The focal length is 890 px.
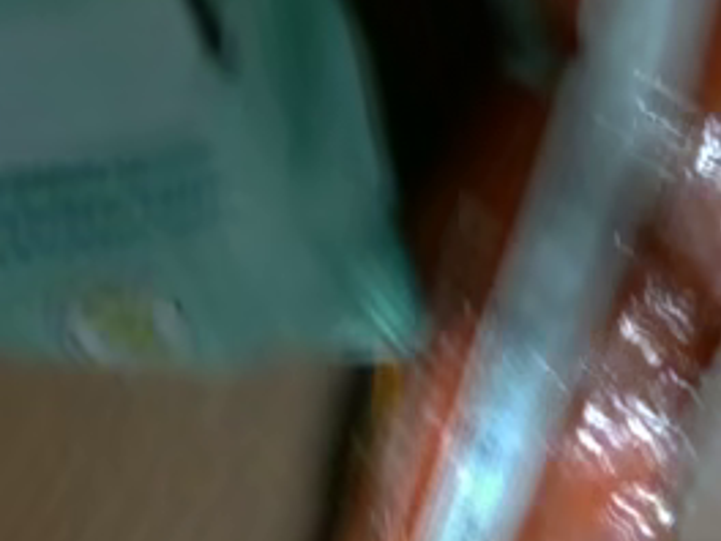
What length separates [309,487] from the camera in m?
0.14

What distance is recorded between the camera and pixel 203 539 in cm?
14.5

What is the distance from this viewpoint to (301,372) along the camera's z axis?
130mm

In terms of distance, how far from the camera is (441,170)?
0.11 metres

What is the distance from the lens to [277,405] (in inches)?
5.23

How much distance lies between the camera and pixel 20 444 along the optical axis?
139mm

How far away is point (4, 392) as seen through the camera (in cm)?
13.5

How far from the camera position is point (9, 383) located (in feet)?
0.44

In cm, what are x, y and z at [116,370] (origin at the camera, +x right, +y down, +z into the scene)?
(-3.4, 1.4, 13.2)

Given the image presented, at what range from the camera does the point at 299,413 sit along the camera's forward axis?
13.3cm
